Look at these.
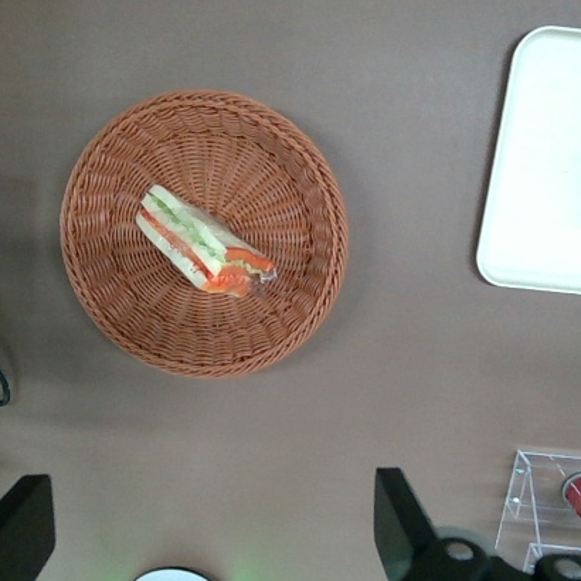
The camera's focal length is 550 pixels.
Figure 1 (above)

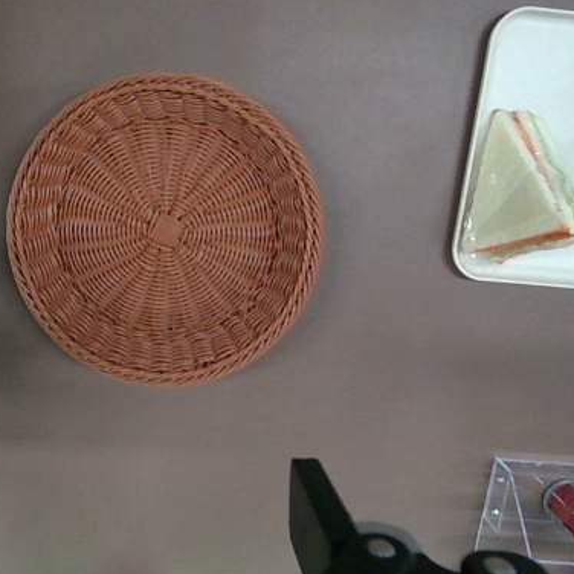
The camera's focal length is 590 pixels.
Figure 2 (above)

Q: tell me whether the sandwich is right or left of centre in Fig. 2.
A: Right.
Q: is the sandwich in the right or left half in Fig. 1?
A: Left.
